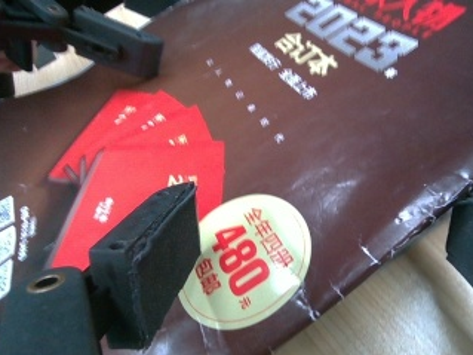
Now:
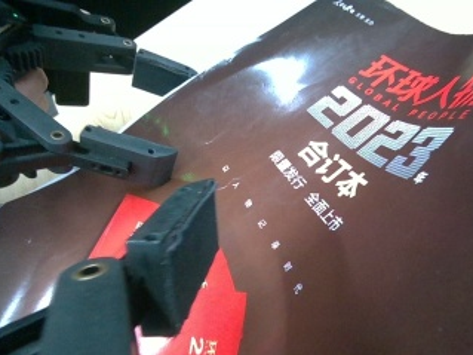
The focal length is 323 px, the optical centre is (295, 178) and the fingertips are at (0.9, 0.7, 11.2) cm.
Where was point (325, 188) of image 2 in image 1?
[298, 66]
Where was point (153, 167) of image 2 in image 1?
[141, 53]
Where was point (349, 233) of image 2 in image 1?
[321, 100]
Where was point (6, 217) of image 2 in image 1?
[5, 110]
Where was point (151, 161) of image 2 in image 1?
[140, 46]
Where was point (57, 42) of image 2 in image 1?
out of view
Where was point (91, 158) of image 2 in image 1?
[83, 35]
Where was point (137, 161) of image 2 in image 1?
[126, 44]
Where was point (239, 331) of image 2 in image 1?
[219, 168]
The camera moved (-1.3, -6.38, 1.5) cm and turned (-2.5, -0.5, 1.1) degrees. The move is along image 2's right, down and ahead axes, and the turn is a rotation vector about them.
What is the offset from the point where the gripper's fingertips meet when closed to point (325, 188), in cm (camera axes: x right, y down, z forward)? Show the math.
In image 1: (298, 66)
Lens distortion: small
Corrected for the turn = (298, 66) rotated by (2.5, 0.5, -1.1) degrees = (299, 50)
Disparity in y = 50 - 188 = -138 px
Pixels from centre = 50 - 178 = -128 px
Depth = (focal length × move down - pixels from centre × move ahead) / disparity = (323 × (-6.38) - (-128) × 1.5) / (-138) = (-2060.74 - (-192)) / (-138) = -1868.74 / (-138) = 13.5 cm
Right of the camera = (x - centre x) × depth / focal length = (325 - 295) × 13.5 / 323 = 1.3 cm
Down from the camera = (y - centre y) × depth / focal length = (188 - 178) × 13.5 / 323 = 0.4 cm
From the fingertips = (right, down, depth) - fingertips = (1.3, 0.4, 13.5) - (0.9, 0.7, 11.2) = (0.4, -0.3, 2.3) cm
If I closed now, would that point be between the fingertips? no
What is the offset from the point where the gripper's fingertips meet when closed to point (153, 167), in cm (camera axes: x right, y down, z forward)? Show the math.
In image 1: (141, 53)
Lens distortion: small
Corrected for the turn = (141, 53) rotated by (2.5, 0.5, -1.1) degrees = (139, 40)
Disparity in y = 40 - 167 = -127 px
Pixels from centre = 40 - 178 = -138 px
Depth = (focal length × move down - pixels from centre × move ahead) / disparity = (323 × (-6.38) - (-138) × 1.5) / (-127) = (-2060.74 - (-207)) / (-127) = -1853.74 / (-127) = 14.6 cm
Right of the camera = (x - centre x) × depth / focal length = (153 - 295) × 14.6 / 323 = -6.4 cm
Down from the camera = (y - centre y) × depth / focal length = (167 - 178) × 14.6 / 323 = -0.5 cm
From the fingertips = (right, down, depth) - fingertips = (-6.4, -0.5, 14.6) - (0.9, 0.7, 11.2) = (-7.3, -1.2, 3.4) cm
If I closed now, would that point be between the fingertips? no
